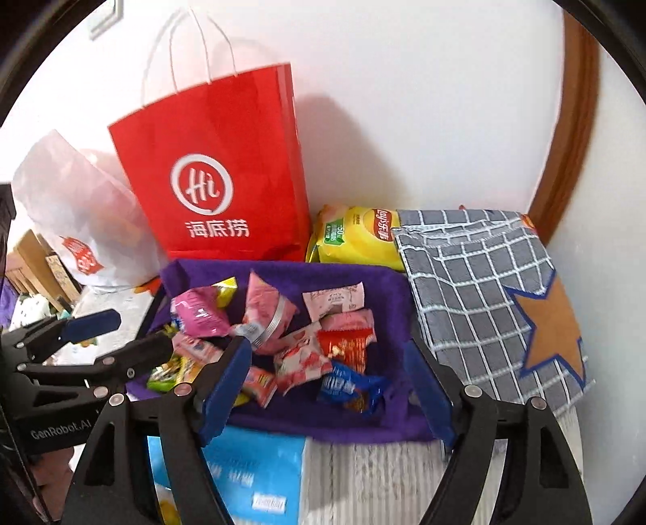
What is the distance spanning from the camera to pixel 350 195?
0.40 metres

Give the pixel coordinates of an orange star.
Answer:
(553, 327)

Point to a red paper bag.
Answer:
(218, 178)

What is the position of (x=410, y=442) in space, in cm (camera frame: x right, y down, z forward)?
(8.5, 17.2, 20.4)

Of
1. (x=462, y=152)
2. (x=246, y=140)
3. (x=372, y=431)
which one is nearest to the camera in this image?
(x=372, y=431)

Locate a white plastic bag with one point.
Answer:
(81, 218)

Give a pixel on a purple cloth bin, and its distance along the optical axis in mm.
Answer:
(347,279), 322 mm

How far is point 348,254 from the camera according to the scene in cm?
33.6

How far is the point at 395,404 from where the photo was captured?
0.670 ft

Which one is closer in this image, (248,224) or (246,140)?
(246,140)

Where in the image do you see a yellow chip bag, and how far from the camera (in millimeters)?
(355, 234), 345 millimeters

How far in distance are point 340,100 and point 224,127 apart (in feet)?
0.58

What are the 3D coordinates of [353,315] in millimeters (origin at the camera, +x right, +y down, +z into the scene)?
(28, 45, 276)

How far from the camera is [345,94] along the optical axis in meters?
0.28

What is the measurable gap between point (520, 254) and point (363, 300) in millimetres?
253

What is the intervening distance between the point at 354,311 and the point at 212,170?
228mm

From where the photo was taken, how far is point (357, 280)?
319 mm

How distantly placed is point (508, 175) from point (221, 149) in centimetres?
46.6

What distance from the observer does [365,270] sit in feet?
1.04

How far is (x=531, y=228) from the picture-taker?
0.31 meters

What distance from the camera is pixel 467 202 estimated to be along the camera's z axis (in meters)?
0.40

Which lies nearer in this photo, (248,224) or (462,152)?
(248,224)
